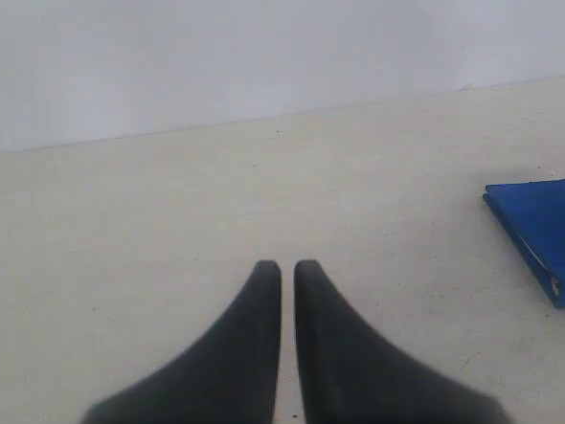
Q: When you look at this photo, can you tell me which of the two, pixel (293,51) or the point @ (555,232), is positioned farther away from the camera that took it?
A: Pixel (293,51).
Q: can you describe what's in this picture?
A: it's a mostly empty, pale beige surface with a plain whitish area behind it. a flat blue item is partly in view at the right edge, and two dark gripper fingers reach up from the bottom.
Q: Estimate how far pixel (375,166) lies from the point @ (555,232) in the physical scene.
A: 20.5 cm.
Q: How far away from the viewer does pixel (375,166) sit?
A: 54.0 cm.
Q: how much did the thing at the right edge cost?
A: there's no way to tell its price from the photo.
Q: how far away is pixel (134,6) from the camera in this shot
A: 57.2 cm.
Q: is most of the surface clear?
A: yes, most of it is bare
